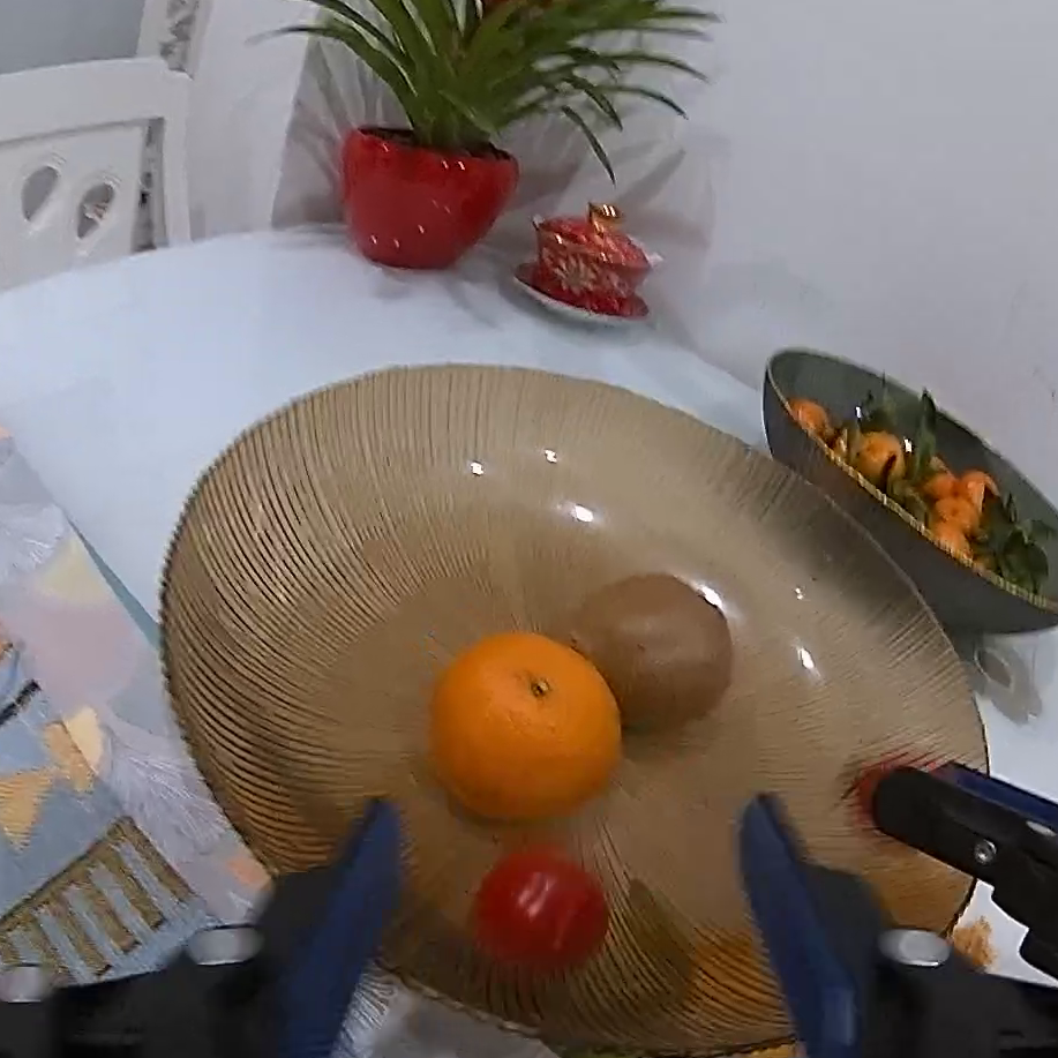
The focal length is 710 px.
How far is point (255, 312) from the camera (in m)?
0.419
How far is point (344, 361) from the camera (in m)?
0.402
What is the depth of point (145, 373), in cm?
33.4
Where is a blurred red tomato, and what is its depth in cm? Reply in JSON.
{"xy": [540, 905], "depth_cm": 15.8}
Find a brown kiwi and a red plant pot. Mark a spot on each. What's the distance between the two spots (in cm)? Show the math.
Brown kiwi: at (661, 650), depth ≈ 24.0 cm
Red plant pot: at (429, 192), depth ≈ 47.8 cm
Gap across the image ≈ 38.0 cm
Depth gap = 47.8 − 24.0 = 23.8 cm
Total distance = √(gap across the image² + depth gap²) = √(38.0² + 23.8²) = 44.8 cm
